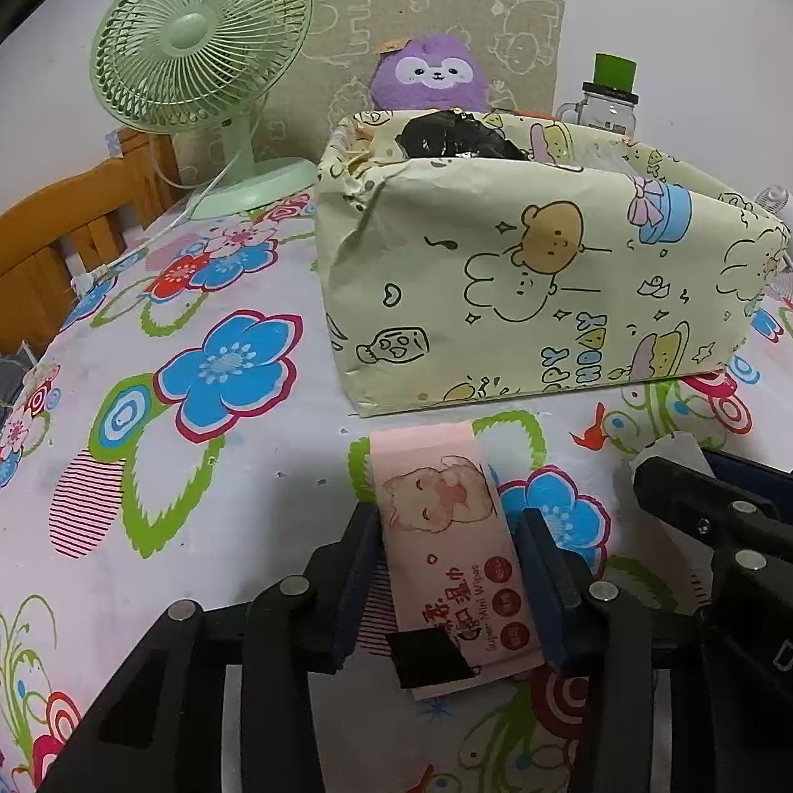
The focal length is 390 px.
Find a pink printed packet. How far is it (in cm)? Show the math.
Location: (449, 547)
Edge pixels: (388, 568), (511, 539)
Apparent span = sqrt((511 - 388)**2 + (568 - 539)**2) = 126 px
True span ~ 3.9 cm
Depth = focal length * true span / apparent span = 390 * 3.9 / 126 = 12.1 cm
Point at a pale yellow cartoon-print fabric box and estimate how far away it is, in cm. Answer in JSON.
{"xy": [477, 279], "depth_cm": 10.7}
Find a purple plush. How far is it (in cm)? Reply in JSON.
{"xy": [397, 86], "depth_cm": 31.9}
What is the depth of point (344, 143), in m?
0.12
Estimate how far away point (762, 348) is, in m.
0.21
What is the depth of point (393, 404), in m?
0.15
